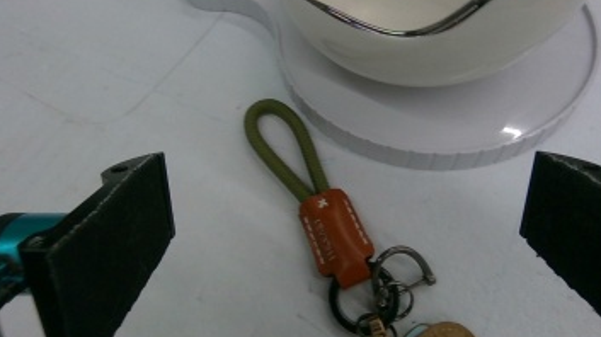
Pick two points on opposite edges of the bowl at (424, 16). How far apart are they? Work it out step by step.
Actual size ~ 11.0 cm
Opposite edges: (290, 17), (574, 17)
Apparent size = 574 - 290 = 284 px
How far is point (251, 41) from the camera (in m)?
0.230
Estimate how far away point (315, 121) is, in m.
0.189
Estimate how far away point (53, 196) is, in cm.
19.0
